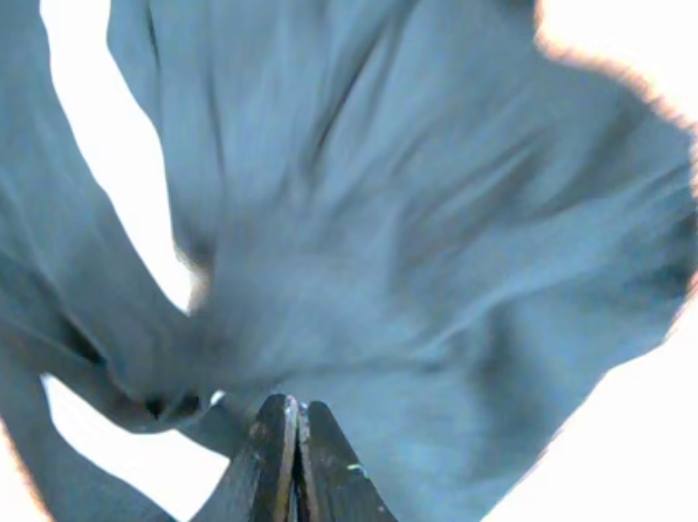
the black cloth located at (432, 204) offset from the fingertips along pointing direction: 10.8 centimeters
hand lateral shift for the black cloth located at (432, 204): Right 4.8 centimeters
